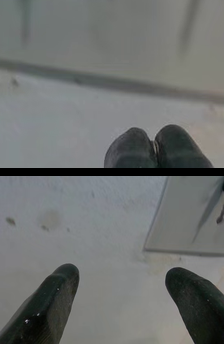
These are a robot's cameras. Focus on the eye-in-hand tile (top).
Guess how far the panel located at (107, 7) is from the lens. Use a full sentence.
In this image, the depth of the panel located at (107, 7) is roughly 0.248 m.
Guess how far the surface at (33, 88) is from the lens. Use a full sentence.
In this image, the depth of the surface at (33, 88) is roughly 0.276 m.
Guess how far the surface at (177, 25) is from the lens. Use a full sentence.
In this image, the depth of the surface at (177, 25) is roughly 0.246 m.
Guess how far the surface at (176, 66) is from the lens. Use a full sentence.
In this image, the depth of the surface at (176, 66) is roughly 0.256 m.
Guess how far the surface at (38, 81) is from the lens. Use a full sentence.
In this image, the depth of the surface at (38, 81) is roughly 0.273 m.
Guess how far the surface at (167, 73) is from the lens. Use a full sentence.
In this image, the depth of the surface at (167, 73) is roughly 0.258 m.
